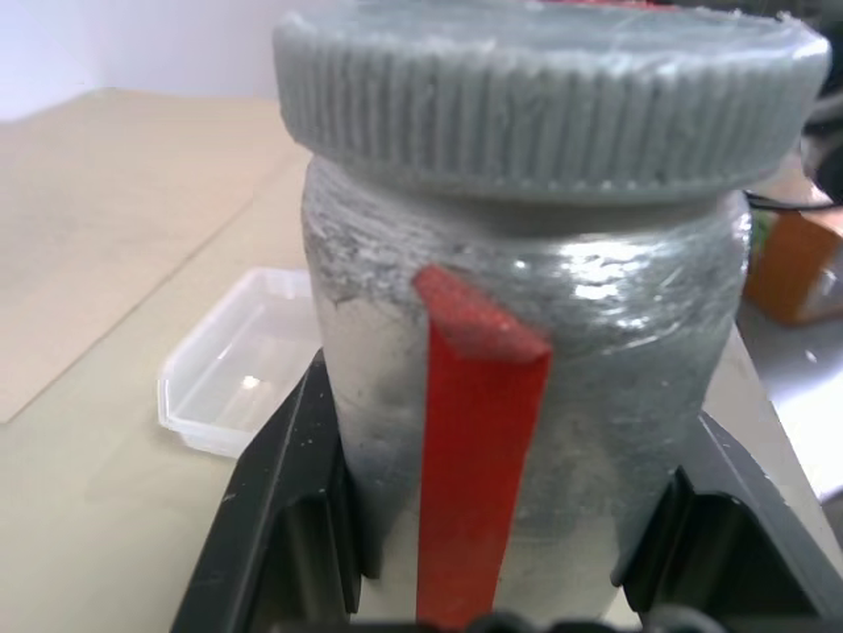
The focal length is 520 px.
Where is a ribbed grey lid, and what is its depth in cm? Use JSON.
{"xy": [553, 99], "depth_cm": 4.5}
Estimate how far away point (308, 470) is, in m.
0.06
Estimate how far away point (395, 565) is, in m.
0.07
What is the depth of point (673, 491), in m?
0.06
